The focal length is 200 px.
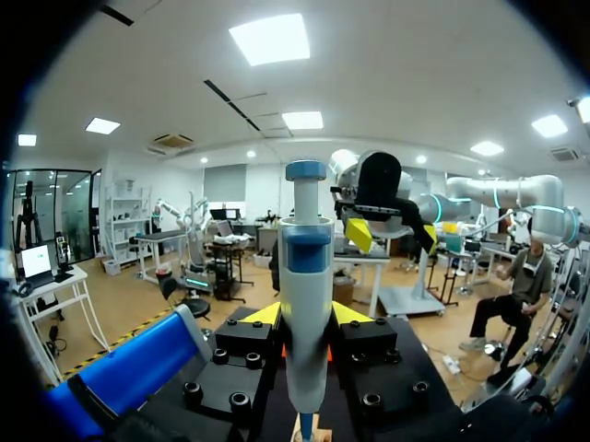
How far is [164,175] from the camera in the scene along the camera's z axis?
13.582 ft

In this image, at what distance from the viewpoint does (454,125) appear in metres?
2.05

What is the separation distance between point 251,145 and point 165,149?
6.941 ft

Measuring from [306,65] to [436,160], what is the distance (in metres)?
4.07

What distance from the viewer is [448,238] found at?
214.2cm

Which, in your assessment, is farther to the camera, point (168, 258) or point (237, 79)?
point (168, 258)

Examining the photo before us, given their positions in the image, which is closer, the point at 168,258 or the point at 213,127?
the point at 213,127

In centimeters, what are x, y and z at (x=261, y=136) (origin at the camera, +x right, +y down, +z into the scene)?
(-86.0, -187.0, 352.3)

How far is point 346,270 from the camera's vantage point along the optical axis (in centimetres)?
282.9

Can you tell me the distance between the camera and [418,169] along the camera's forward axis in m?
4.92

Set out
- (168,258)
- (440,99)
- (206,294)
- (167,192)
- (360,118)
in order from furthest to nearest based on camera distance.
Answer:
(167,192)
(168,258)
(360,118)
(206,294)
(440,99)

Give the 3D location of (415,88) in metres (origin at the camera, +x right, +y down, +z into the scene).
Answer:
(1.268, -1.625, 1.528)

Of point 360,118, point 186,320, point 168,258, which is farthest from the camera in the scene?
point 168,258

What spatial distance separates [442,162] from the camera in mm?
3890

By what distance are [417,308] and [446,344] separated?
0.65 metres

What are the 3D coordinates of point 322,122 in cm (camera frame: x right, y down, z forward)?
(28.3, -173.5, 278.0)

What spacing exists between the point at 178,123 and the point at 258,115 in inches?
54.22

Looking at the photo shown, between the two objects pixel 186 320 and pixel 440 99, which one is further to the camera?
pixel 440 99

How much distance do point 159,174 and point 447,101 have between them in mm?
6092

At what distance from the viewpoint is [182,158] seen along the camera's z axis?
3.96 m

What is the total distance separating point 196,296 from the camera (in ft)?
7.23

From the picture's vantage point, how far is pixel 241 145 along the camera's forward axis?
11.910ft

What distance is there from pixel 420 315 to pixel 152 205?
578.1cm
